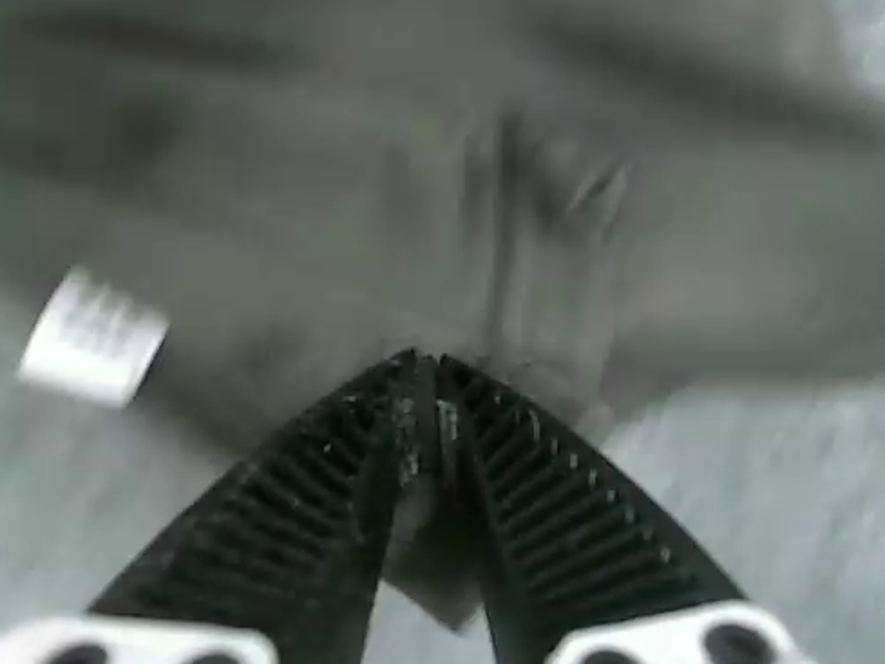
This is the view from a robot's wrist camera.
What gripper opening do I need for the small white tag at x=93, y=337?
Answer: 2.3 centimetres
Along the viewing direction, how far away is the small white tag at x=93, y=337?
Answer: 16.1 centimetres
